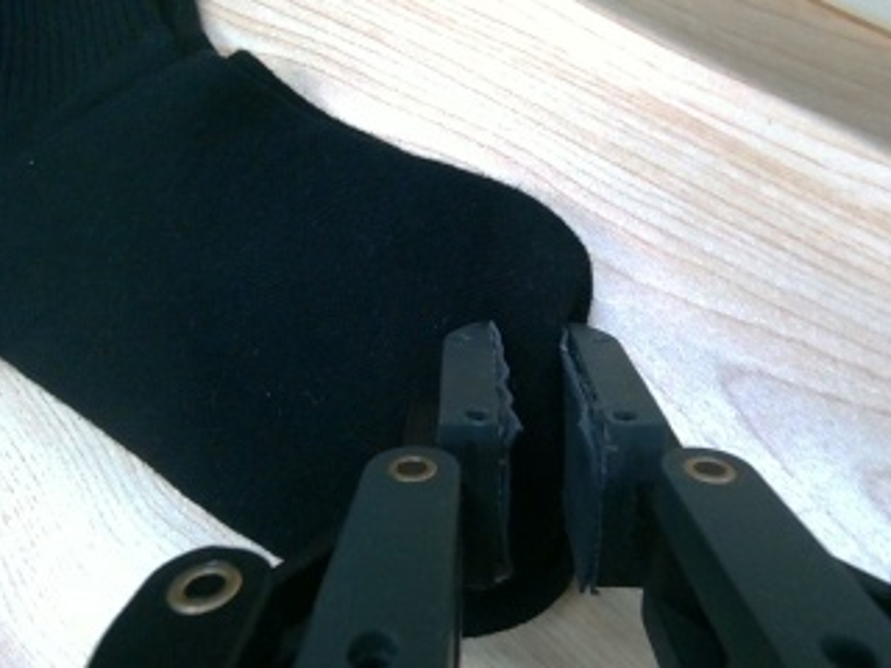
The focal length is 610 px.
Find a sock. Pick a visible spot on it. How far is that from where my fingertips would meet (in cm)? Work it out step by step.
Where the fingertips would meet: pixel (522, 368), depth ≈ 11.2 cm
Sock: pixel (204, 257), depth ≈ 12.7 cm
Ahead = object depth - fingertip depth = 12.7 - 11.2 = 1.5 cm
Right of the fingertips ≈ -6.6 cm
Down from the fingertips ≈ -2.3 cm
Straight-line distance = sqrt(ahead^2 + right^2 + down^2) = sqrt(1.5^2 + (-6.6)^2 + (-2.3)^2) = 7.1 cm
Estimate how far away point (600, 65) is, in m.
0.14
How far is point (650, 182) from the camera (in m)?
0.13
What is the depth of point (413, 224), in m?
0.12
